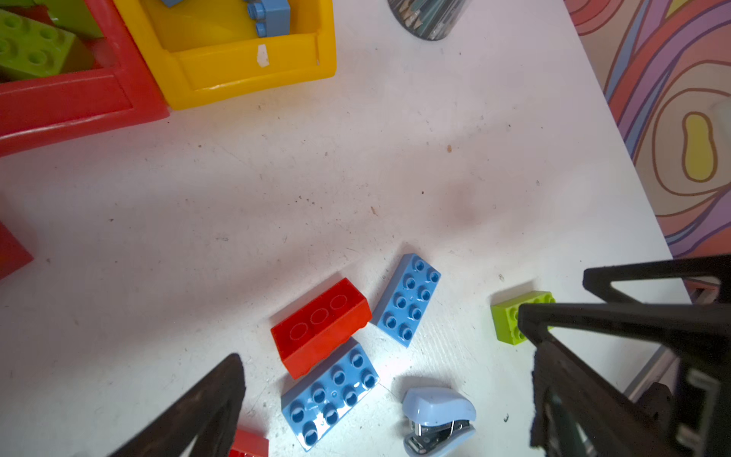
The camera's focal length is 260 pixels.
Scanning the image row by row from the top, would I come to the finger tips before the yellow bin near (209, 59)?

no

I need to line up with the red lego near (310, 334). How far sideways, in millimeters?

left by 35

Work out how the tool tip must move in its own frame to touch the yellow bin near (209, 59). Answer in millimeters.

left by 96, up by 102, forward by 124

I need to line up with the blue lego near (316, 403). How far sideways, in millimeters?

left by 32

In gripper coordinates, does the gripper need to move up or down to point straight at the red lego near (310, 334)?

down

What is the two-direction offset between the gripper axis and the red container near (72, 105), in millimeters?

left by 157, up by 80

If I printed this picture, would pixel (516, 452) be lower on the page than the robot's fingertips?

yes

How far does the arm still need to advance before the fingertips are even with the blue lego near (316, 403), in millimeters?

40

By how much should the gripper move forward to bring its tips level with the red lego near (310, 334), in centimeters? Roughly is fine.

6

